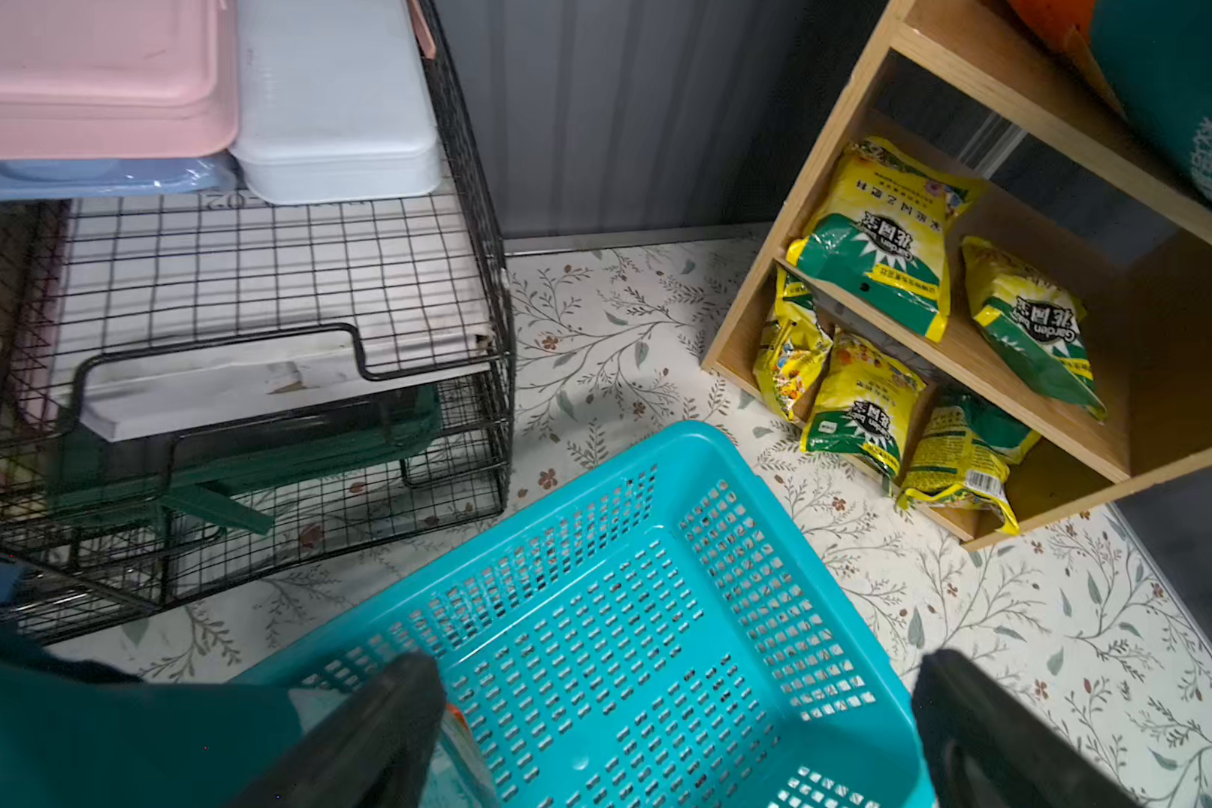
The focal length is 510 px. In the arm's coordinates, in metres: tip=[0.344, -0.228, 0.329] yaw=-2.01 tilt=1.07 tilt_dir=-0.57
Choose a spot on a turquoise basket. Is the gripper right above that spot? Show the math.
Turquoise basket: at (684, 432)
Going straight down, the gripper lands at: (566, 729)
Offset right in the image ≈ 0.059 m
Offset up in the image ≈ 0.168 m
Image right, in the arm's axes = (cos(yaw), sin(yaw)) = (cos(-2.01), sin(-2.01)) = (-0.425, -0.905)
Image up, in the arm's axes = (-sin(yaw), cos(yaw)) = (0.905, -0.425)
Move = offset right * image right + offset up * image up = 0.059 * (-0.425, -0.905) + 0.168 * (0.905, -0.425) = (0.127, -0.125) m
New position = tip + move = (0.344, -0.228) + (0.127, -0.125) = (0.471, -0.353) m
Distance to move = sqrt(0.127^2 + (-0.125)^2) = 0.178 m
Lined up (within 0.02 m)? 0.178 >= 0.02, so no
